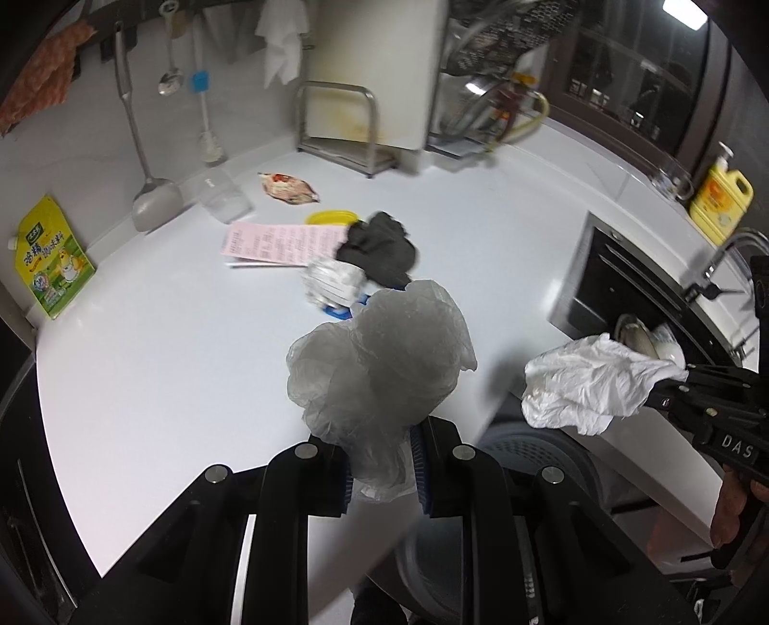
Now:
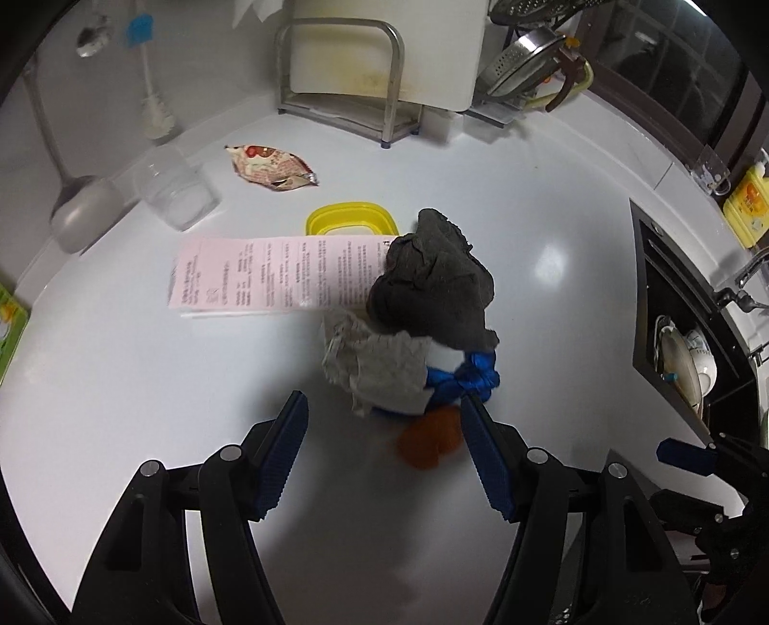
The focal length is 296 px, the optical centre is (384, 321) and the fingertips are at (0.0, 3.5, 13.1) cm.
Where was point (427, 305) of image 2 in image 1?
[363, 257]
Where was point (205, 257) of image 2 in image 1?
[245, 231]
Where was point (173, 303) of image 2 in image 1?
[225, 252]
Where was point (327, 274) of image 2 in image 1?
[314, 246]
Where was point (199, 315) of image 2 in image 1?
[237, 264]
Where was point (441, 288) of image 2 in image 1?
[374, 249]
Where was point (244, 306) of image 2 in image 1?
[266, 258]
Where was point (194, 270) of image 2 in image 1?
[238, 237]
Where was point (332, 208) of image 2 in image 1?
[324, 213]
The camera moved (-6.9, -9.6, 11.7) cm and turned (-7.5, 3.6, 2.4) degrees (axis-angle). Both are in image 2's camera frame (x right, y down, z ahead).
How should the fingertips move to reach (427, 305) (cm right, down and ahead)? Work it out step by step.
Match in image 1: (363, 257)
Lens distortion: small
Corrected for the turn = (363, 257) rotated by (7.5, -3.6, -2.4) degrees = (339, 216)
Shift in y = 216 - 305 = -89 px
Pixels from centre = 216 - 321 = -105 px
Depth = (focal length × move down - pixels from centre × move ahead) / shift = (296 × (-9.6) - (-105) × 11.7) / (-89) = (-2841.6 - (-1228.5)) / (-89) = -1613.1 / (-89) = 18.1 cm
Right of the camera = (x - centre x) × depth / focal length = (427 - 384) × 18.1 / 296 = 2.6 cm
Down from the camera = (y - centre y) × depth / focal length = (305 - 321) × 18.1 / 296 = -1.0 cm
Offset = (right, down, depth) - fingertips = (2.6, -1.0, 18.1) - (0.0, 3.5, 13.1) = (2.6, -4.5, 5.0) cm
Between the fingers? no
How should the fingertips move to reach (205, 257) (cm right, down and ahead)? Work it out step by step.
Match in image 1: (245, 231)
Lens distortion: too large to triangulate
Depth ≈ 17.1 cm
Right of the camera ≈ -12.1 cm
Down from the camera ≈ -4.3 cm
Offset = (right, down, depth) - fingertips = (-12.1, -4.3, 17.1) - (0.0, 3.5, 13.1) = (-12.1, -7.8, 4.0) cm
Between the fingers? no
